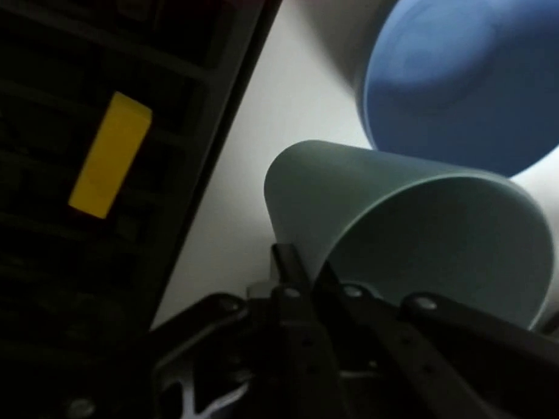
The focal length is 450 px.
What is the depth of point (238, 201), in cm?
39.5
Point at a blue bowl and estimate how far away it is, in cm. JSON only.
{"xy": [482, 83], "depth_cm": 34.9}
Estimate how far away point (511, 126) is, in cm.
33.3
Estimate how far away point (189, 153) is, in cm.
32.8
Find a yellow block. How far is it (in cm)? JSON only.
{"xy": [125, 123], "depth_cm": 28.2}
